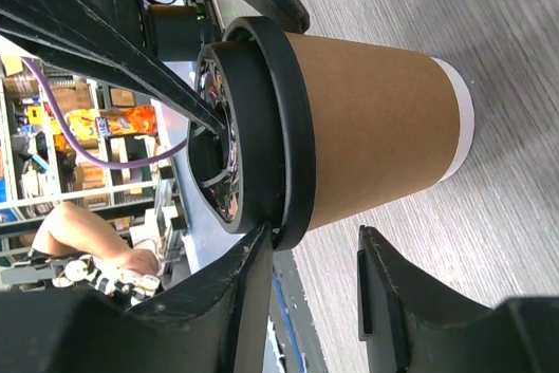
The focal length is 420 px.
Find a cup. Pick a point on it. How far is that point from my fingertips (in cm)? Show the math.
Where the fingertips would meet: pixel (317, 234), depth: about 14.9 cm
Cup: pixel (367, 124), depth: about 14.1 cm
Forward = object depth - fingertip depth = 14.1 - 14.9 = -0.8 cm
Right of the fingertips: about 1.7 cm
Down from the fingertips: about -3.9 cm
Total distance = sqrt(forward^2 + right^2 + down^2) = sqrt((-0.8)^2 + 1.7^2 + (-3.9)^2) = 4.3 cm
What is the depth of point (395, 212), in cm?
23.9
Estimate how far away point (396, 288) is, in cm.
8.6
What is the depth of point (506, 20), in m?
0.159
